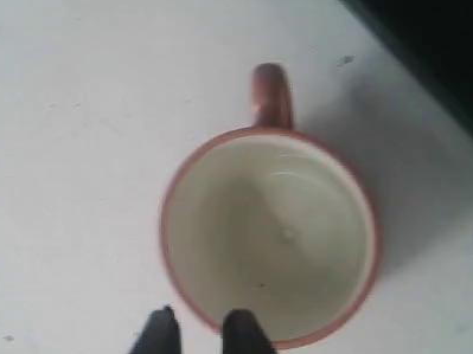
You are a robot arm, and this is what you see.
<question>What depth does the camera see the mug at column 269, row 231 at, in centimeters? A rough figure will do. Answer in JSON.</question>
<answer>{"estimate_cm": 26}</answer>
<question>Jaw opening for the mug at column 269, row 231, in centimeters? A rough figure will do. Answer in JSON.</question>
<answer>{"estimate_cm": 8}</answer>
